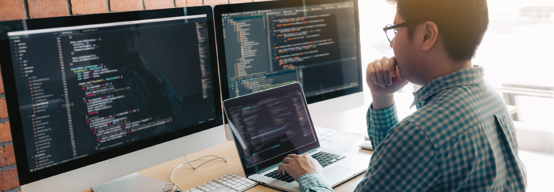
1. how long is the laptop keyboard at (317, 156)
(1) 0.51 meters (2) 0.72 meters (3) 0.36 meters (4) 0.25 meters
(4)
2. distance from the laptop keyboard at (317, 156) to the laptop screen at (270, 124)?
(1) 0.35 meters (2) 0.68 meters (3) 0.18 meters
(3)
